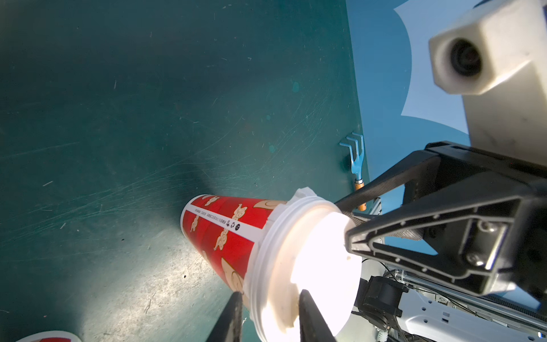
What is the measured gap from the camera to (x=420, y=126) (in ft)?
1.496

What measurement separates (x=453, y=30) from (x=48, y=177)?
0.278 m

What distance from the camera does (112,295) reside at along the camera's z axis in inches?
7.43

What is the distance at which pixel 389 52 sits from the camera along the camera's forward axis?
418 mm

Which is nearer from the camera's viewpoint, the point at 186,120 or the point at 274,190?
the point at 186,120

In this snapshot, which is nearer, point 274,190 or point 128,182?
point 128,182

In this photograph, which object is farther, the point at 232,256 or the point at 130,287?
the point at 130,287

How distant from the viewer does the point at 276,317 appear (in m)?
0.092

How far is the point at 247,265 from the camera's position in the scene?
112mm

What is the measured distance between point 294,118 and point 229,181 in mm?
162

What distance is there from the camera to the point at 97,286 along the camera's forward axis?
18.0 cm

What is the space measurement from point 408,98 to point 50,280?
0.634 metres

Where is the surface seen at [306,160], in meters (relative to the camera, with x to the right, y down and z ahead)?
(0.071, -0.042, 0.371)

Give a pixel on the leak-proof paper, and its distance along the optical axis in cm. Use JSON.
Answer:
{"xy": [303, 193], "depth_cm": 12.0}

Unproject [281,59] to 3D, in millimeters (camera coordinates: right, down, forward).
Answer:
(18, -185, 303)

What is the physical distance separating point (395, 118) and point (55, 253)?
621 millimetres

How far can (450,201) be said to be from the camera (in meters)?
0.100

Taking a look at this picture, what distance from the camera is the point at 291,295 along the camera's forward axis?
9.3 cm
